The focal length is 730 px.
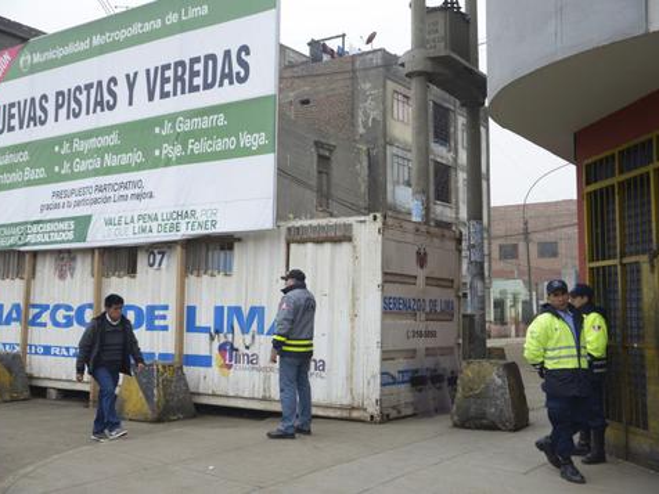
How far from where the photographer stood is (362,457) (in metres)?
6.67

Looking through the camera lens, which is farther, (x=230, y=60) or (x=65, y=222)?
(x=65, y=222)

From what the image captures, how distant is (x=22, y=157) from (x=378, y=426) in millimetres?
7978

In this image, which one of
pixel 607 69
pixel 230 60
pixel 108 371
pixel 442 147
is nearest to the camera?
pixel 607 69

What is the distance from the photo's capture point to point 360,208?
3147 cm

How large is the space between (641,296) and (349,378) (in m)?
3.53

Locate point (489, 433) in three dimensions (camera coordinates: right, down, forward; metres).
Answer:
(1.74, 2.03, 7.91)

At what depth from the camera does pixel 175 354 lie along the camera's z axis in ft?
32.7

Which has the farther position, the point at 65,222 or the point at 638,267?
the point at 65,222

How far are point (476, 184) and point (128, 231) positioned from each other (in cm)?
579

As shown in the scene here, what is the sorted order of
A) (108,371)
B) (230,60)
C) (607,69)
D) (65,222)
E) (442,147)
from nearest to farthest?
(607,69), (108,371), (230,60), (65,222), (442,147)

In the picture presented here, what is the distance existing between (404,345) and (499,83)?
12.1ft

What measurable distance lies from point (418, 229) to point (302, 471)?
4.11m

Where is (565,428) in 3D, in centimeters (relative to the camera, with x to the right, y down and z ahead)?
(191, 147, 588)

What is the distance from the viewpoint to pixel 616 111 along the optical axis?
22.5ft

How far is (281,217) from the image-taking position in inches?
1085

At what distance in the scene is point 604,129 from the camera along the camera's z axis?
23.4 feet

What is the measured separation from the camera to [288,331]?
7576 mm

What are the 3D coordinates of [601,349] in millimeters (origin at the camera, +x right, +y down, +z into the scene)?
(2379, 896, 6356)

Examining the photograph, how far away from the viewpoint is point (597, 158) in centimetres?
727

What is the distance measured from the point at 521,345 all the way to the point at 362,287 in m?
25.1

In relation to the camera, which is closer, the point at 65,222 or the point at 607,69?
the point at 607,69

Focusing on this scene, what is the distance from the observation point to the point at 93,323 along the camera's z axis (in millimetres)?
7959
